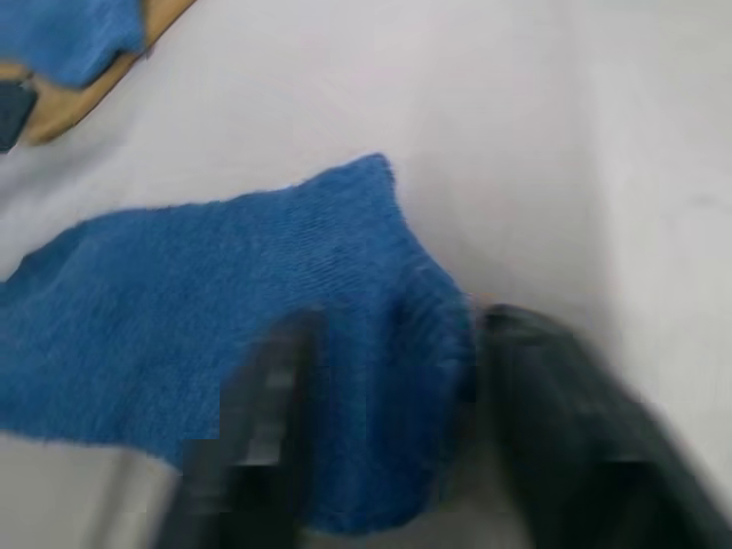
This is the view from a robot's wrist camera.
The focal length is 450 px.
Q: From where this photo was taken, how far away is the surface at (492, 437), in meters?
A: 0.083
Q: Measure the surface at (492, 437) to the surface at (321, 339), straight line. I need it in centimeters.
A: 3.9
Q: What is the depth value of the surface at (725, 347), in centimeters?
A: 8.0
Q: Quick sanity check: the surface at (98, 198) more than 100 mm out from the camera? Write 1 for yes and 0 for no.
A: 1
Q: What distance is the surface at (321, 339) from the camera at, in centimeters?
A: 9.6
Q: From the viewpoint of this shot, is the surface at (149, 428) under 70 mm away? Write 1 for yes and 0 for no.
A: 0
